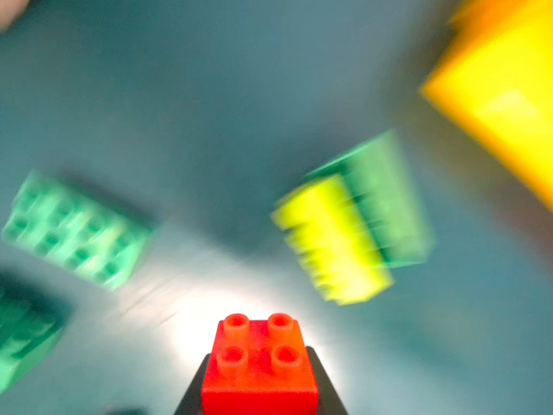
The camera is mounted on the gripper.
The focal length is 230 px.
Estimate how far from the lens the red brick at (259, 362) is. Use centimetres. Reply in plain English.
From the viewpoint of this photo, the red brick at (259, 362) is 7.0 centimetres away.
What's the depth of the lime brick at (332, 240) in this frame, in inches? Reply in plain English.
The lime brick at (332, 240) is at a depth of 4.9 inches.
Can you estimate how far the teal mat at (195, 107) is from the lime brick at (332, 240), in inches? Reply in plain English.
Taking depth into account, the lime brick at (332, 240) and the teal mat at (195, 107) are 4.2 inches apart.
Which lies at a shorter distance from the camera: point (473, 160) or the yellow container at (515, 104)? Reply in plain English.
Of the yellow container at (515, 104) and point (473, 160), the one nearer the lens is the yellow container at (515, 104).
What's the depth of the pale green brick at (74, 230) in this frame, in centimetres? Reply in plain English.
Looking through the camera, the pale green brick at (74, 230) is about 11.5 centimetres away.
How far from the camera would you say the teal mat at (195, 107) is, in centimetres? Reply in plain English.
In camera coordinates, the teal mat at (195, 107) has a depth of 13.8 centimetres.
